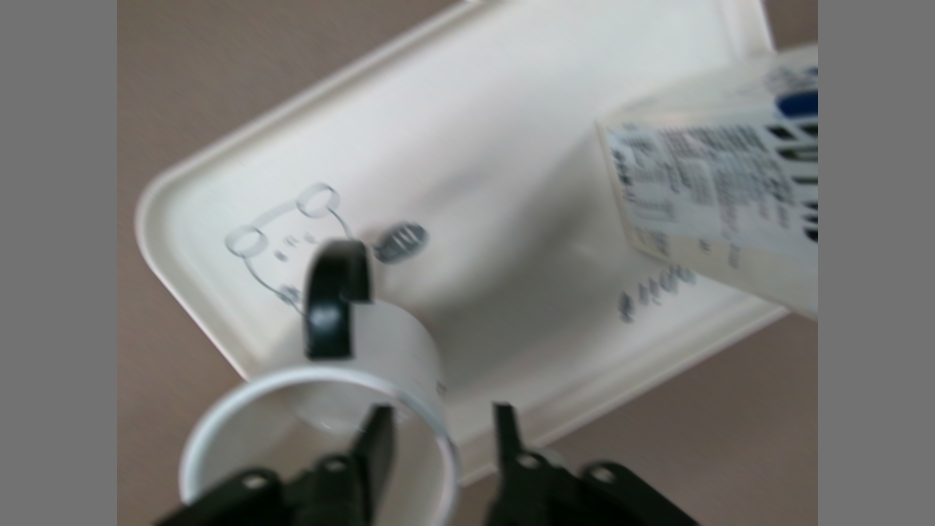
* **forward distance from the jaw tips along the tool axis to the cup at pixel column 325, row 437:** 5.0 cm.
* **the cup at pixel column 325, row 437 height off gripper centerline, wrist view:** 3.0 cm down.
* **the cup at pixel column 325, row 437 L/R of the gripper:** Left.
